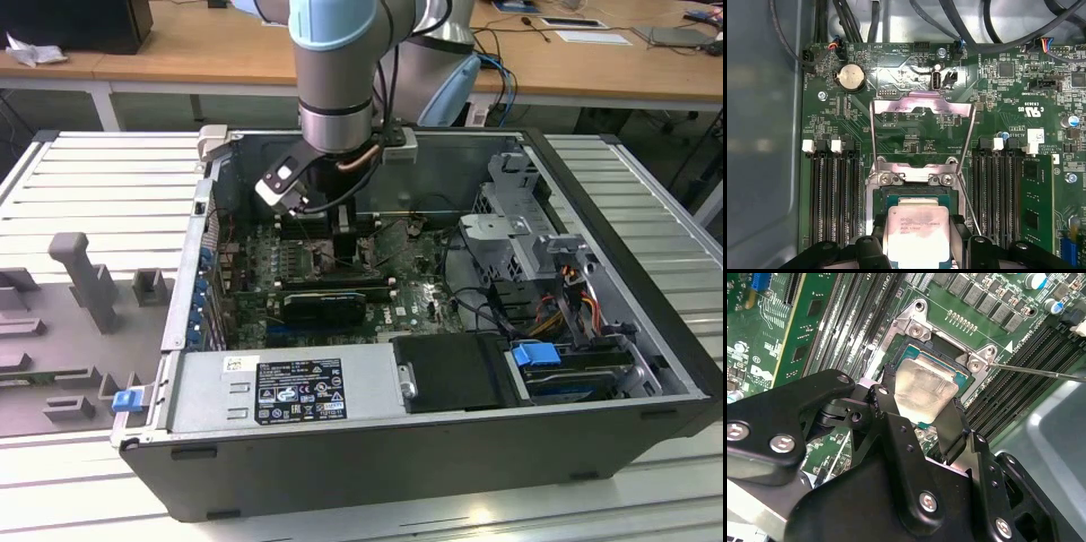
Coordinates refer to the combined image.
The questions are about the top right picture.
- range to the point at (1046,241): 14 centimetres.
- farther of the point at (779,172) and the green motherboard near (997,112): The green motherboard near (997,112).
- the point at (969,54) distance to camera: 18 centimetres.
